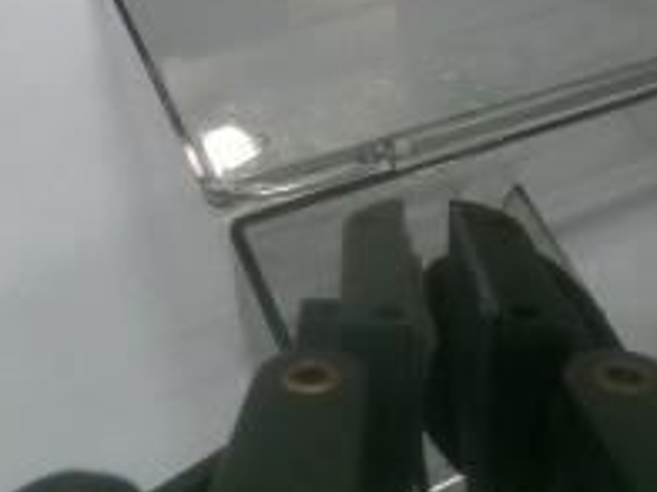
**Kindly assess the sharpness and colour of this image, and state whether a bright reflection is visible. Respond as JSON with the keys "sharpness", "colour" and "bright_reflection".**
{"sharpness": "somewhat soft", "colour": "muted, mostly grey", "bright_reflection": true}

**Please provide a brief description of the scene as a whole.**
A see-through box with its lid open rests on a pale surface. The two dark fingers of a gripper extend from the bottom of the view and are positioned over the box. A dark rounded shape is partly visible behind the fingers.

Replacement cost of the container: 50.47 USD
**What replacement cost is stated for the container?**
The stated replacement cost of the container is 50.47 USD.

**how far away is the lid @ 484,1 from the camera in this shot
Report lengths in metres. Reply in plain English.**
Roughly 0.206 m from the viewpoint.

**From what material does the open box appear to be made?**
The box appears to be made of clear, rigid plastic.

**I need to know which of pixel 571,480 and pixel 209,269 is farther from the camera. Reply in plain English.**
Pixel 209,269 is deeper.

